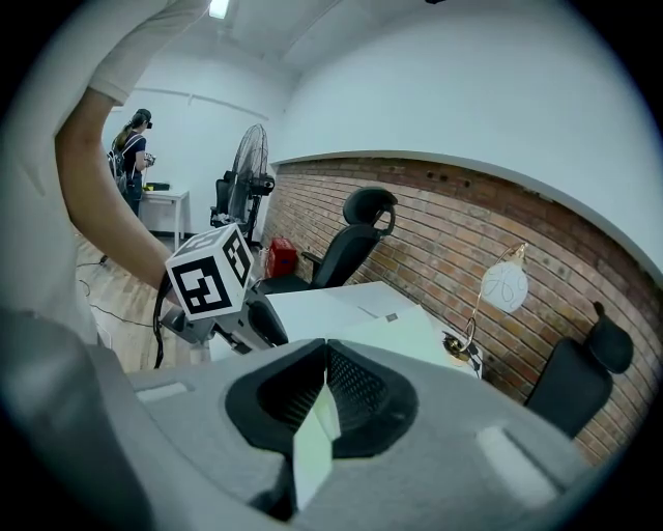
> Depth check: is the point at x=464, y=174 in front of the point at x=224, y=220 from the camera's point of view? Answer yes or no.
Yes
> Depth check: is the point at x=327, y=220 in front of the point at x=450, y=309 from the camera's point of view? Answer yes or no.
No
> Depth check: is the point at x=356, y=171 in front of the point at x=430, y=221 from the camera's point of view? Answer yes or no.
No
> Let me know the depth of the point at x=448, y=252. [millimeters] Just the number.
623
